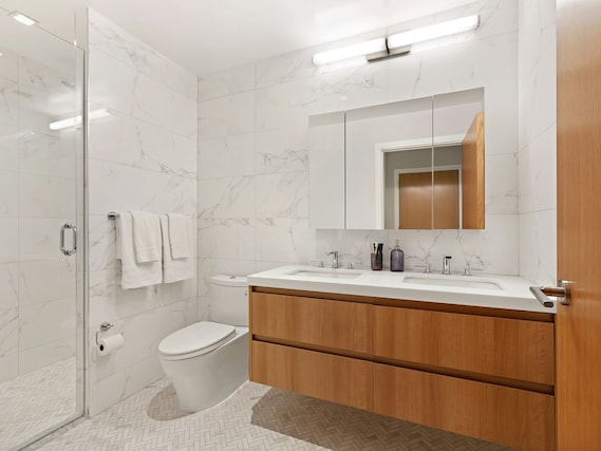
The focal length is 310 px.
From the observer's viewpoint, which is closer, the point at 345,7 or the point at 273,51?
the point at 345,7

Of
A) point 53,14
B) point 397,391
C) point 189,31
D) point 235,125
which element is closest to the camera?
point 397,391

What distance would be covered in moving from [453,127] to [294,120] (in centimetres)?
107

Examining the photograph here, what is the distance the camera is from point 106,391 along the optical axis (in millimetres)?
1878

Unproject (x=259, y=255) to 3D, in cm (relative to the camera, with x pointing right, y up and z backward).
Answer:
(-32, -23, -238)

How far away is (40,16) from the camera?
63.8 inches

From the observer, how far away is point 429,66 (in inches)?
73.0

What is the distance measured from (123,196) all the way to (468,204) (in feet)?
6.97

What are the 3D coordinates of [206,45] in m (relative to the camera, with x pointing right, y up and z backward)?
(-0.67, 1.29, -2.22)

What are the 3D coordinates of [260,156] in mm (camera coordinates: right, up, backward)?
(-306, 527, -2372)

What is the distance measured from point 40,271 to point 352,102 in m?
2.07

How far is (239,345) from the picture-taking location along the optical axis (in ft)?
6.86

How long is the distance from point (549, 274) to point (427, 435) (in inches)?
41.3

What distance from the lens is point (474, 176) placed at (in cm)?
172

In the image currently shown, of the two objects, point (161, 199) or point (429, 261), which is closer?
point (429, 261)

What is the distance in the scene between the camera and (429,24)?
187 centimetres

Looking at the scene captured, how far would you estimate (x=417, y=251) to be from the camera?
6.23ft

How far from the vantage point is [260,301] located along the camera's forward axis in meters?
1.72

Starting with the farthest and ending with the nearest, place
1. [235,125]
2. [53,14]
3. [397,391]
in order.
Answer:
[235,125]
[53,14]
[397,391]

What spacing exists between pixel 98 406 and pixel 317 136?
214 cm

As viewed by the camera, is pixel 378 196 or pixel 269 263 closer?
pixel 378 196

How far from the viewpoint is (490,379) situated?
1243mm

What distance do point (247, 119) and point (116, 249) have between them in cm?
132
